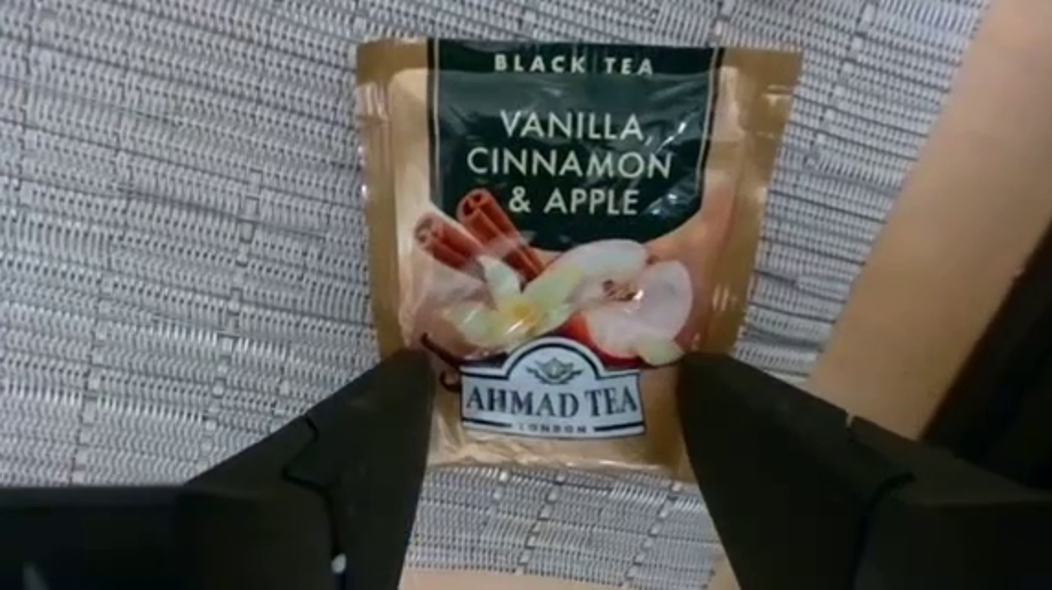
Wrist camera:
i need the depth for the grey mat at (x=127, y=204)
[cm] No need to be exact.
8 cm.
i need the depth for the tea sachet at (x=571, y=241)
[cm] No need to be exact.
9 cm.
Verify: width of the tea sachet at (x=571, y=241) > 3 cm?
Yes.
